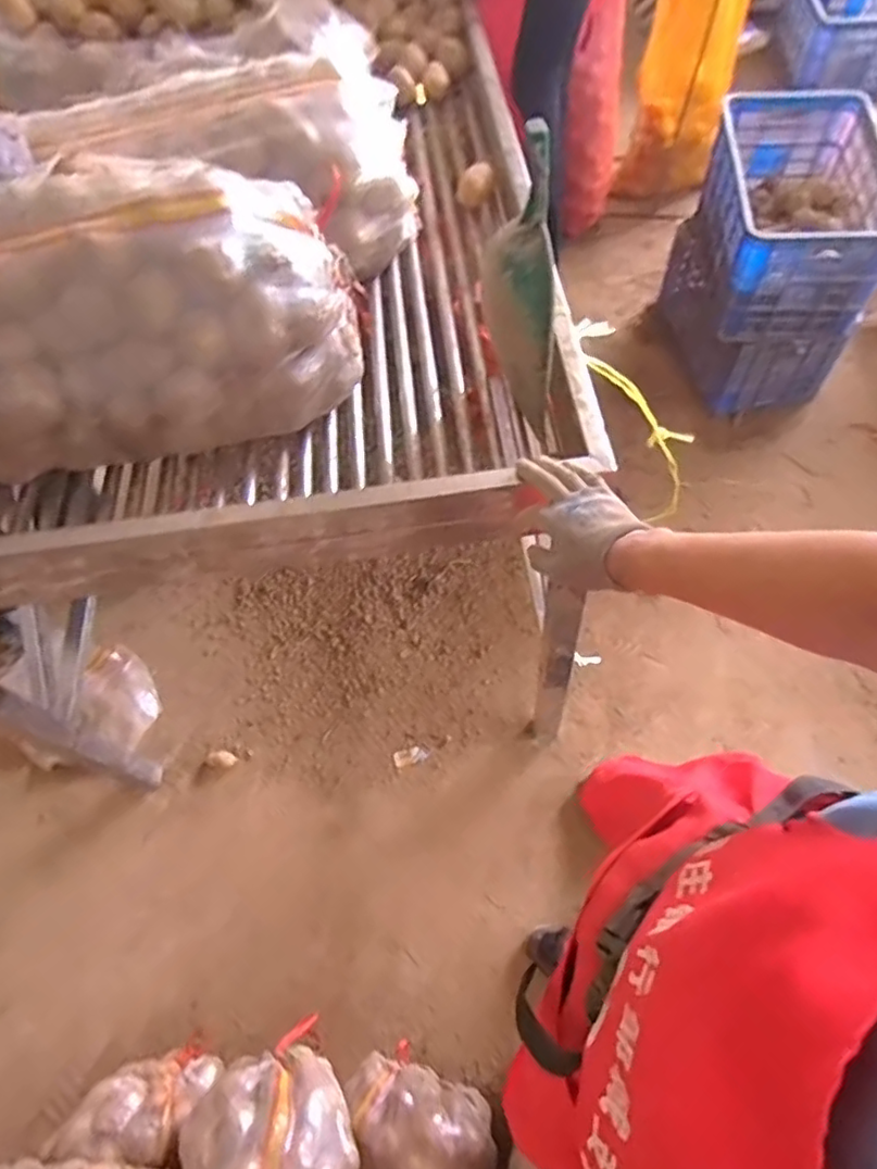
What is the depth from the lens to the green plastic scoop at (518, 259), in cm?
69.8
